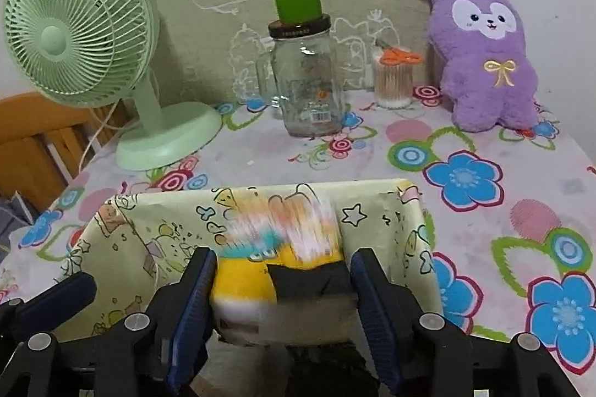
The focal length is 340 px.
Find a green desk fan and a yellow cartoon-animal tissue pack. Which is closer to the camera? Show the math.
Green desk fan: at (82, 28), depth ≈ 28.2 cm
Yellow cartoon-animal tissue pack: at (280, 287), depth ≈ 10.5 cm
Comparison: 10.5 < 28.2
Closer to the camera: yellow cartoon-animal tissue pack
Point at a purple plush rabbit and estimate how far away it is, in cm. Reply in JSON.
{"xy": [488, 78], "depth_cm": 32.7}
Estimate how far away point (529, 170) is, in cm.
28.4
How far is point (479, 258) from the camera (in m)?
0.223
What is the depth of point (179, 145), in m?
0.439
